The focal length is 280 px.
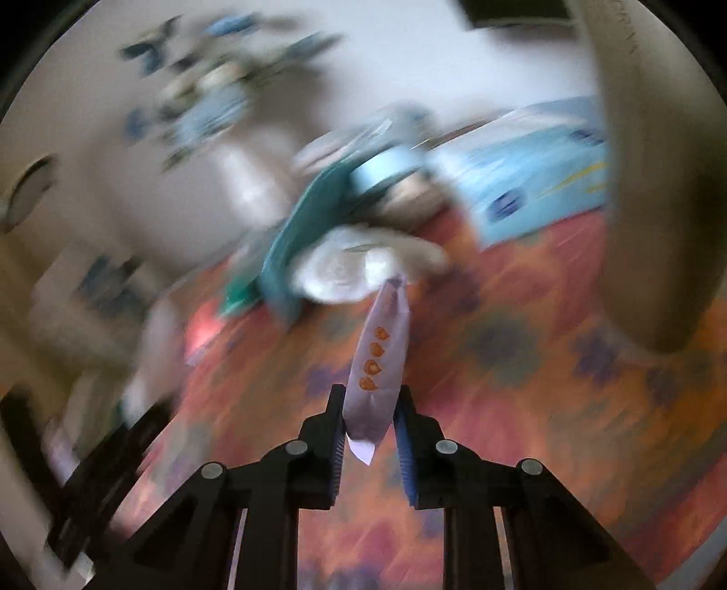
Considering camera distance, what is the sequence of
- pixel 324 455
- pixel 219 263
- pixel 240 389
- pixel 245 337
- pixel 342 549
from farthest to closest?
1. pixel 219 263
2. pixel 245 337
3. pixel 240 389
4. pixel 342 549
5. pixel 324 455

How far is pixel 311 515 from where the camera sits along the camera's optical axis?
125 millimetres

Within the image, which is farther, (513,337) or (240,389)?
(240,389)

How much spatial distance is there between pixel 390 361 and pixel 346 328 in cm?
9.1

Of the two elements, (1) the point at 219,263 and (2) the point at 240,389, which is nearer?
(2) the point at 240,389

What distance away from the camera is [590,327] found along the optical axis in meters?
0.111

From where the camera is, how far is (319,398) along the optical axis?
170mm

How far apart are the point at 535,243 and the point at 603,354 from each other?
8.7 cm

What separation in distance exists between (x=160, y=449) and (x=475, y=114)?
644 millimetres

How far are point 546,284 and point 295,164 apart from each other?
22.4 cm

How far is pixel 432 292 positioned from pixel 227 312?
198 millimetres

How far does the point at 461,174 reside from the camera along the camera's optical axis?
0.142m

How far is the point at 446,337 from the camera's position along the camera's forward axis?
0.154 m

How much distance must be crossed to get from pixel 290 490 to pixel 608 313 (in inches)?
6.38

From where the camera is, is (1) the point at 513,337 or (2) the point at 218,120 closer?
(1) the point at 513,337

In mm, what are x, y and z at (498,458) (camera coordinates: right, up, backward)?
(58, -61, -104)

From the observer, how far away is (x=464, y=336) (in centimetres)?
14.8

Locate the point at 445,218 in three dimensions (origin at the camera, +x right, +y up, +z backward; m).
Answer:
(0.064, 0.084, -0.213)

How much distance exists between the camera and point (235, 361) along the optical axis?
0.239 meters

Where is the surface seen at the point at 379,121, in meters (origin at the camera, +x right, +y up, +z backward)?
(0.010, 0.155, -0.178)

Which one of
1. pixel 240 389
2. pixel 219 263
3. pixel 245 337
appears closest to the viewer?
pixel 240 389

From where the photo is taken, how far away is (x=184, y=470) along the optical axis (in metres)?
0.190

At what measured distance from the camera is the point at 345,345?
186mm
